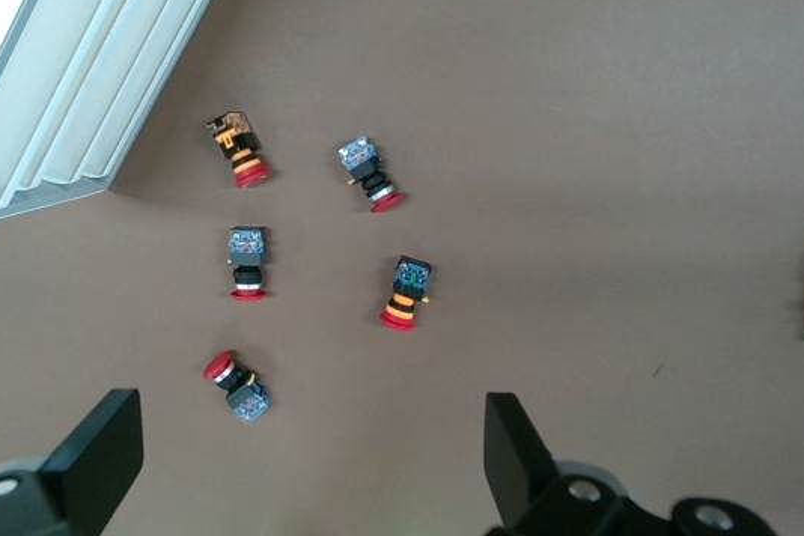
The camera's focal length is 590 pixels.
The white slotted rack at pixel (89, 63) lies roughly 0.40 m from the fingertips.
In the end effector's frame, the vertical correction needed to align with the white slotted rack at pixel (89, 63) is 0.15 m up.
